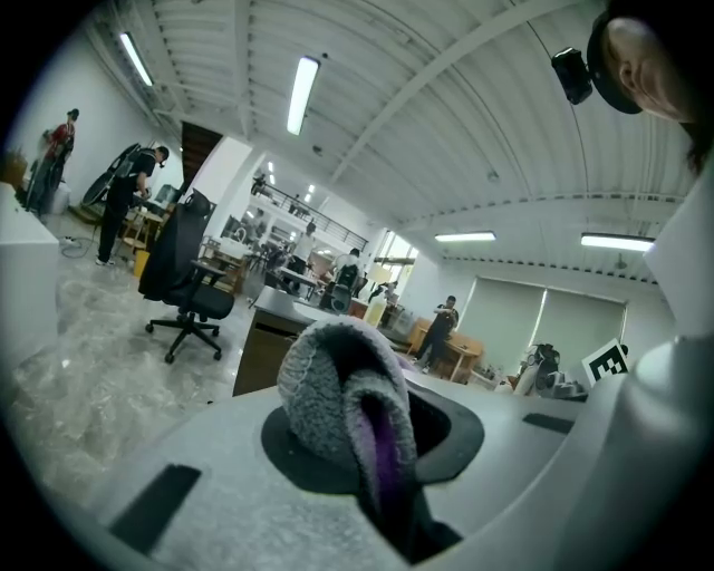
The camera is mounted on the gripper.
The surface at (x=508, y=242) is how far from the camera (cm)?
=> 267.6 centimetres
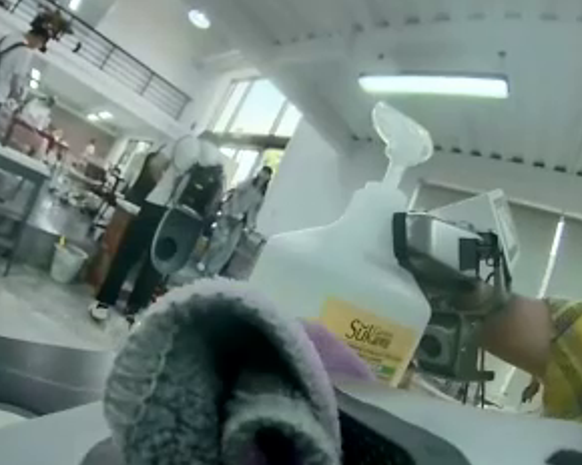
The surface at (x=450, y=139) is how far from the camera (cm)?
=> 340.4 centimetres
